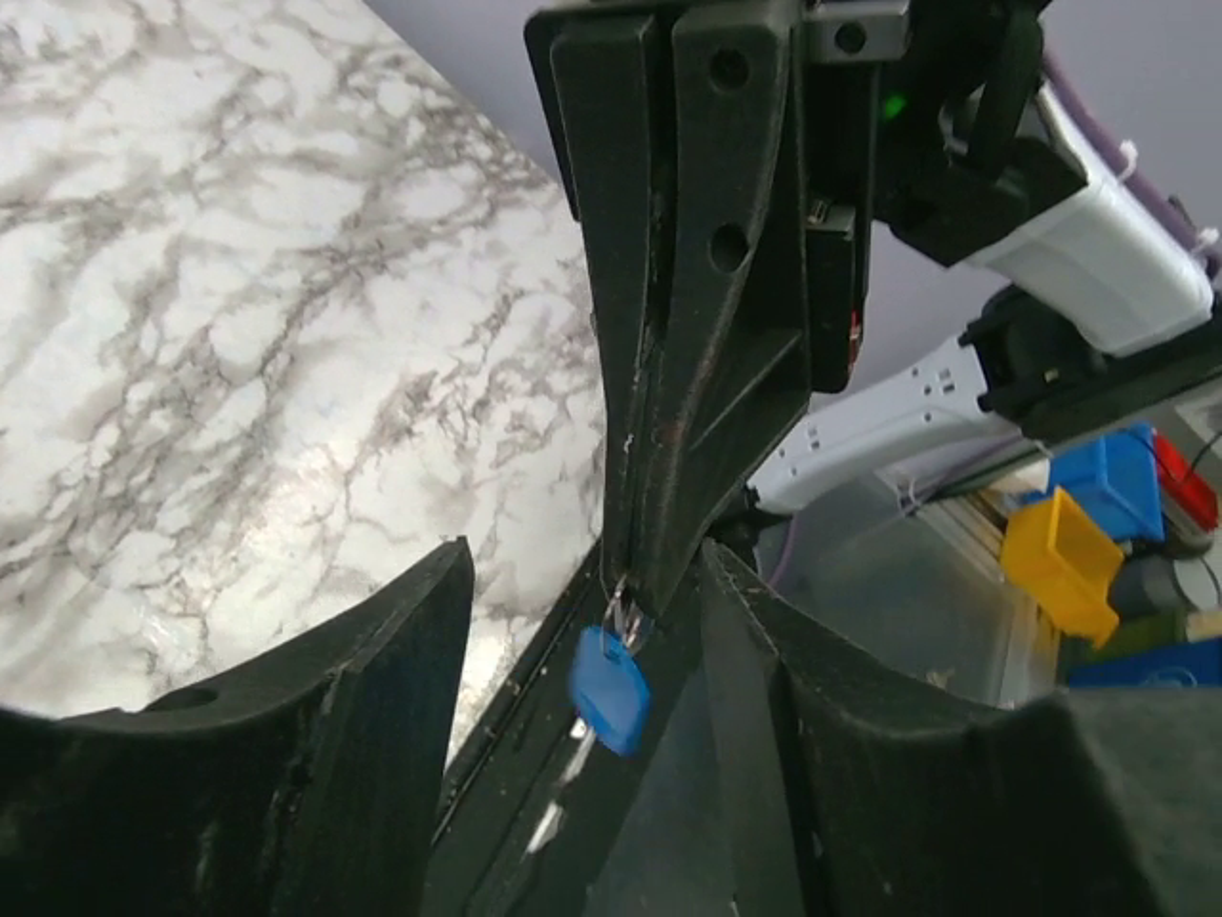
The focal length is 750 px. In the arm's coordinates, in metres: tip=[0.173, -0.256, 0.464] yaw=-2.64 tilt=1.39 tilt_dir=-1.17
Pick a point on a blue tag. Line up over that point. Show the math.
Blue tag: pixel (608, 688)
Spot straight below the gripper: (278, 771)
Error right in the picture ≈ 0.014 m
Error up in the picture ≈ -0.020 m (measured in the arm's xy plane; from this camera angle, the point appears above the landing spot)
Picture right, in the arm's axes = (cos(yaw), sin(yaw)) = (cos(-2.64), sin(-2.64)) = (-0.877, -0.481)
Picture up, in the arm's axes = (-sin(yaw), cos(yaw)) = (0.481, -0.877)
Move = error right * picture right + error up * picture up = 0.014 * (-0.877, -0.481) + (-0.020) * (0.481, -0.877) = (-0.022, 0.011) m
Goal = tip + move = (0.173, -0.256) + (-0.022, 0.011) = (0.151, -0.245) m
Length of the move = sqrt((-0.022)^2 + 0.011^2) = 0.025 m
Lined up before the move (within 0.02 m)? 0.025 >= 0.02, so no
